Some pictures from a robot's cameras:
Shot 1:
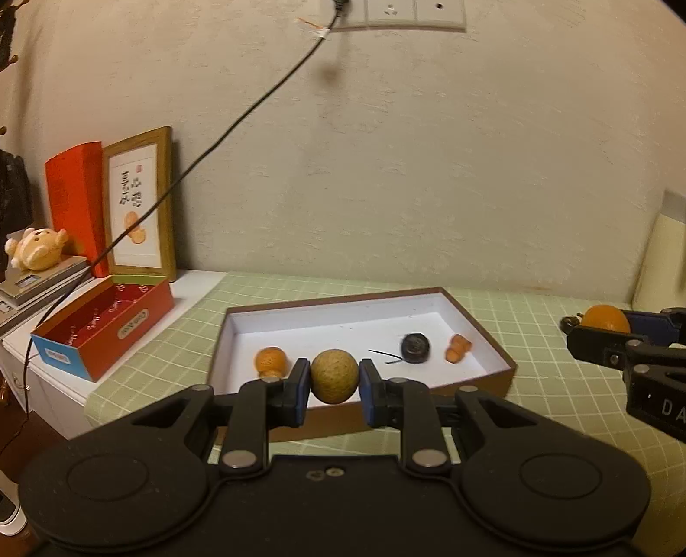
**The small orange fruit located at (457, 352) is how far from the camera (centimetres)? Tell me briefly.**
It's 38.4 centimeters away.

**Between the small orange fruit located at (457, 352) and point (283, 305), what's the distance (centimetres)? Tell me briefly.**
About 24.9 centimeters apart.

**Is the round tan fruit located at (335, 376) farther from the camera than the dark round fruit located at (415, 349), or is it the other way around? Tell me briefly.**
Looks like the dark round fruit.

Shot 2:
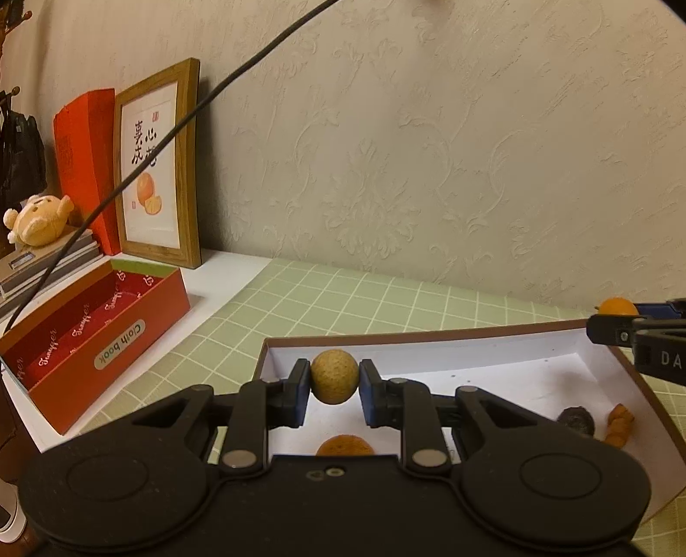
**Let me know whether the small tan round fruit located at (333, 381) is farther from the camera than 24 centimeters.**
No.

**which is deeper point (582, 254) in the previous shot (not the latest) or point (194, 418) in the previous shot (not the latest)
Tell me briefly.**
I think point (582, 254) in the previous shot (not the latest).

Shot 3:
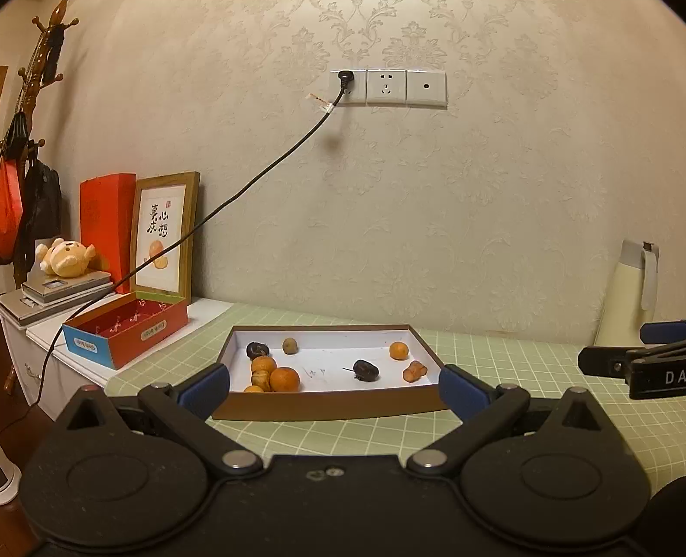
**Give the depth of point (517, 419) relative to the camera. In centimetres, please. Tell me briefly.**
That's 7.8 centimeters.

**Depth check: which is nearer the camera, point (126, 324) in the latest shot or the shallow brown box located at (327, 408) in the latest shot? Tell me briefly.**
The nearer one is the shallow brown box located at (327, 408) in the latest shot.

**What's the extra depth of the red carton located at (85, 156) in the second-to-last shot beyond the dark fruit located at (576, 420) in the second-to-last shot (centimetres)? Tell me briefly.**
by 29.4 centimeters

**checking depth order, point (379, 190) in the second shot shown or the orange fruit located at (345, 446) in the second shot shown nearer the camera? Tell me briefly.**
The closer one is the orange fruit located at (345, 446) in the second shot shown.

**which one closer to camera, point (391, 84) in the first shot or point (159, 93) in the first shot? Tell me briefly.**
That would be point (391, 84) in the first shot.

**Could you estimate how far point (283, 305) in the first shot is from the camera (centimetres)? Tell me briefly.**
45.9 centimeters from the camera.

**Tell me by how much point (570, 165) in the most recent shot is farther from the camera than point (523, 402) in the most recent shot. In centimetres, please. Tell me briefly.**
Around 47.3 centimeters, I think.

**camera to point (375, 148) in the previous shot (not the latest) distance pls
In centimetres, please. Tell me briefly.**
I'd say 39.8 centimeters.

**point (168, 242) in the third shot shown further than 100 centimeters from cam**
No.

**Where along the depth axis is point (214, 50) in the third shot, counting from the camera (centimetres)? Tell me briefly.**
It's about 69.1 centimeters away.

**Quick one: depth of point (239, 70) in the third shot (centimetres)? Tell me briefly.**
69.0 centimeters.

